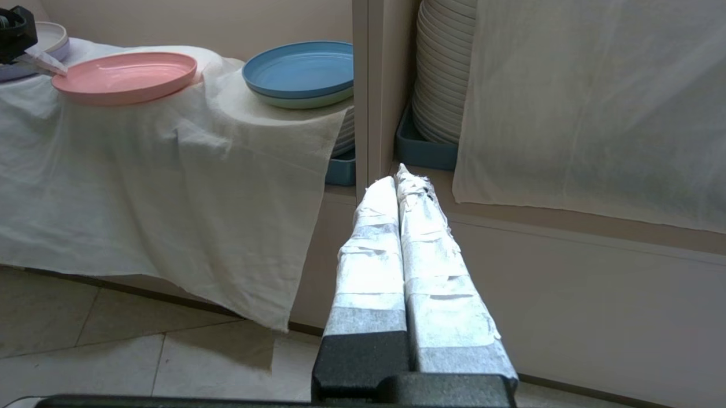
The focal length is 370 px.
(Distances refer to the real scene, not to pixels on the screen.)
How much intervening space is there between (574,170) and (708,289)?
205 millimetres

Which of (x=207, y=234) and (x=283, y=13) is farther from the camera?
(x=283, y=13)

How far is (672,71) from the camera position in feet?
1.259

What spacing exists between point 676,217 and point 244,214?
21.69 inches

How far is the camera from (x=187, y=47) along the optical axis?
0.690 metres

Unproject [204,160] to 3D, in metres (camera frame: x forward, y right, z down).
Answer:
(0.513, -0.217, -0.059)

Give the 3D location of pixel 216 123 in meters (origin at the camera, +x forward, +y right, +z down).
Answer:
(0.516, -0.201, -0.110)

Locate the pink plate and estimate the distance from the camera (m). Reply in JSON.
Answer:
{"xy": [124, 75], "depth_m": 0.598}

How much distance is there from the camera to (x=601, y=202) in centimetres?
45.8

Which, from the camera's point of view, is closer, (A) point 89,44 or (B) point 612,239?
(B) point 612,239

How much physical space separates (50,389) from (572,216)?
96.2cm

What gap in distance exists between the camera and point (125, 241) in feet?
1.920

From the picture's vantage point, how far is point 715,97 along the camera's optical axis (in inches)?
15.24

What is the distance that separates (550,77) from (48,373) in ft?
3.268

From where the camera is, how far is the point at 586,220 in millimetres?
448

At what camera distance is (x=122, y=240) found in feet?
1.912

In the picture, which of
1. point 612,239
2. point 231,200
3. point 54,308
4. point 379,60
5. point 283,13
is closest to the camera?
point 379,60

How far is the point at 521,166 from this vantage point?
47.0 cm
